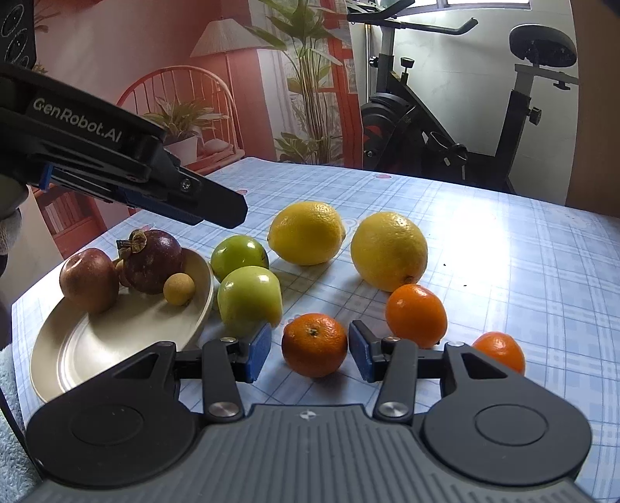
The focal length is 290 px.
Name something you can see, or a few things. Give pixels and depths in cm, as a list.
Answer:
- red apple (89, 279): 20.8 cm
- small orange (314, 344): 13.1 cm
- cream plate (97, 344): 19.9 cm
- tablecloth (523, 252): 22.4 cm
- small tan fruit (178, 288): 22.2 cm
- dark mangosteen (153, 261): 22.5 cm

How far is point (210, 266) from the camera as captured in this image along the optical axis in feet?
0.746

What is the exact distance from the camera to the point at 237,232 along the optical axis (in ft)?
1.109

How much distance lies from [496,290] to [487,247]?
6.1 cm

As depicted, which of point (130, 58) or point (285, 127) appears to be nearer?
point (130, 58)

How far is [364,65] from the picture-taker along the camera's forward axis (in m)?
1.179

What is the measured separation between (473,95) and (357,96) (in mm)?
492

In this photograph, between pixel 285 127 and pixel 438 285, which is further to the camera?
pixel 285 127

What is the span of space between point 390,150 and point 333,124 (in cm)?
26.3

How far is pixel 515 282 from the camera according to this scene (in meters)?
0.196

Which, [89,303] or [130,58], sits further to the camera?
[130,58]

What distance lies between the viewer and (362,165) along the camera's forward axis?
1183mm

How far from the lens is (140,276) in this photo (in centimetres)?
22.2

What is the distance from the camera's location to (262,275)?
7.31 inches

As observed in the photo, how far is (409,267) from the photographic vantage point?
7.35 inches

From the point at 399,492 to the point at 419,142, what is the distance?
1.140 meters

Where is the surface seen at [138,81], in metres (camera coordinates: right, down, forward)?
(-0.499, -0.526, 0.636)

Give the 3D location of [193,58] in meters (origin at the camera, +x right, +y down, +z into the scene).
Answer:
(-0.346, -0.615, 0.684)
